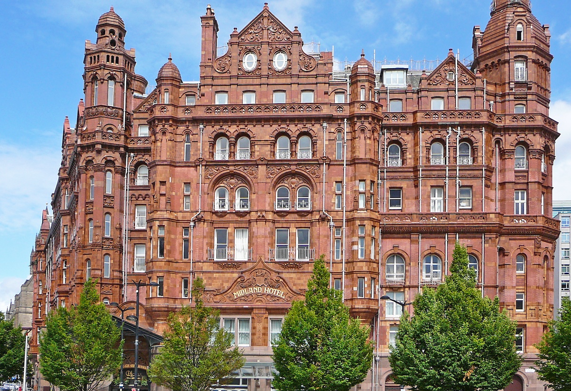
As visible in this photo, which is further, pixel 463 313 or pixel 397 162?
pixel 397 162

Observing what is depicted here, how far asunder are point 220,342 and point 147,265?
17.5 m

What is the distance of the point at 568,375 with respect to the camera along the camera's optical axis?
174 feet

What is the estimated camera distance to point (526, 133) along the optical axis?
252 ft

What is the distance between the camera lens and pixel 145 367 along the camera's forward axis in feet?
245

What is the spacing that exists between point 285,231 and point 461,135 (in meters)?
17.8

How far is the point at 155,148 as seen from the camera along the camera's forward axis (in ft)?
251

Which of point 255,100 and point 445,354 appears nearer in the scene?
point 445,354

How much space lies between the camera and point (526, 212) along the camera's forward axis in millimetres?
76006

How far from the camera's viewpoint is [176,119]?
76499 mm

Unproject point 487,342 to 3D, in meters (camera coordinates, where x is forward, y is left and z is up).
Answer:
(52.41, -12.39, -9.00)

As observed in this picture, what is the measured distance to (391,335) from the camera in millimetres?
74062

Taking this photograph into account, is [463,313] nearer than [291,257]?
Yes

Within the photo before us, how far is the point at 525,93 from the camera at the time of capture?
3044 inches

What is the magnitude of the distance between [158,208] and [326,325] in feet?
78.0

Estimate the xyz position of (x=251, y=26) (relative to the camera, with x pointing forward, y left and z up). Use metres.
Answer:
(78.38, 3.14, 15.46)

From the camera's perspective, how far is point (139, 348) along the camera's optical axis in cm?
7506

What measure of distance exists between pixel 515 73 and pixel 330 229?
2253 cm

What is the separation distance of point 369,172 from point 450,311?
22253mm

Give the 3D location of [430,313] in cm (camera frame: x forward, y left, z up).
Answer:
(5456, -926, -752)

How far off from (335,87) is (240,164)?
35.9ft
